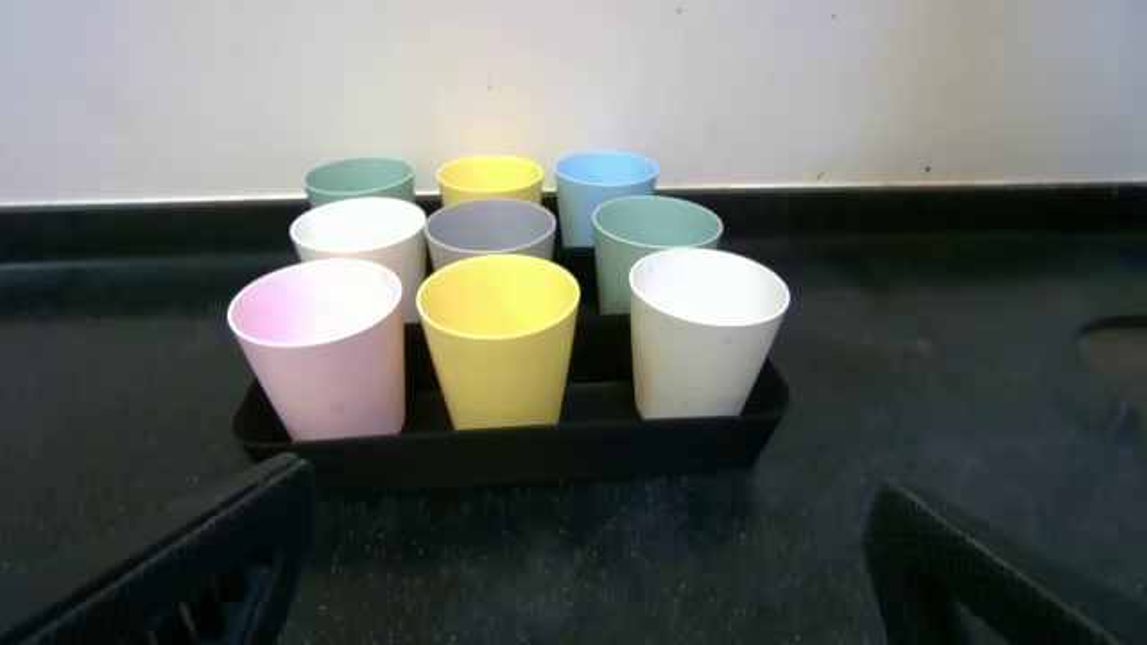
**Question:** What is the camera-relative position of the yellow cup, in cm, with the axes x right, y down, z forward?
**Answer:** (-2.5, 0.5, 23.2)

